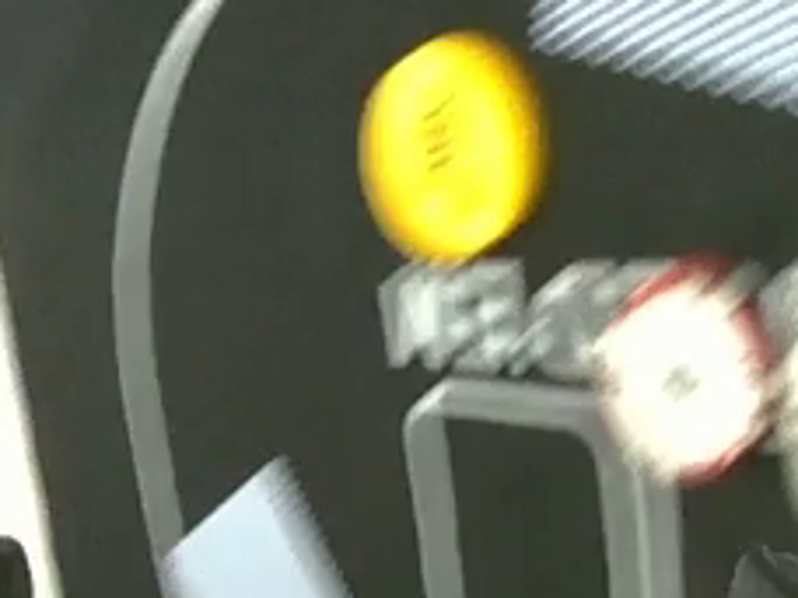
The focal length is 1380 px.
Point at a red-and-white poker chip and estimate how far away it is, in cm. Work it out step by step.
Position in the image: (680, 361)
Endpoints: (627, 298), (751, 445)
Size in the image = √((751 − 627)² + (445 − 298)²) = 192 px
Actual size ≈ 4.2 cm
Depth = focal length × actual size / size in the image = 1380 × 4.2 / 192 = 30.2 cm
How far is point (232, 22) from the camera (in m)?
0.397
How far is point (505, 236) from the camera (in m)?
0.331
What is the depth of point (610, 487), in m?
0.325
